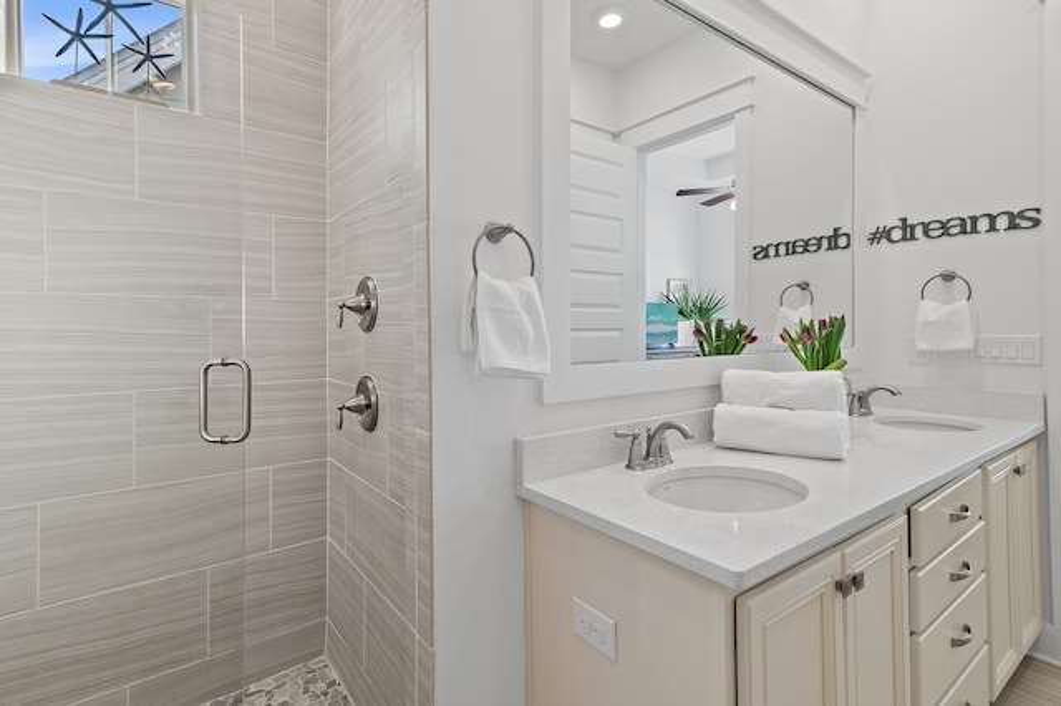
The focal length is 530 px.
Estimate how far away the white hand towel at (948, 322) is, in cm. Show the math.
Edges: (915, 325), (973, 325)
True size ≈ 23.5 cm
Size in pixels = 973 - 915 = 58 px
Distance = focal length · true size / size in pixels = 530 · 23.5 / 58 = 214.7 cm
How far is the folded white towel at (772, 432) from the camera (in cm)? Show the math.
Edges: (711, 427), (849, 436)
True size ≈ 37.7 cm
Size in pixels = √((849 - 711)² + (436 - 427)²) = 138 px
Distance = focal length · true size / size in pixels = 530 · 37.7 / 138 = 144.8 cm
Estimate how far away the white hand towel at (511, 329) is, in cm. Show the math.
Edges: (482, 270), (482, 371)
True size ≈ 21.4 cm
Size in pixels = 371 - 270 = 101 px
Distance = focal length · true size / size in pixels = 530 · 21.4 / 101 = 112.3 cm
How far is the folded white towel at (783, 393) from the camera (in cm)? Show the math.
Edges: (720, 386), (846, 392)
True size ≈ 37.0 cm
Size in pixels = √((846 - 720)² + (392 - 386)²) = 126 px
Distance = focal length · true size / size in pixels = 530 · 37.0 / 126 = 155.6 cm
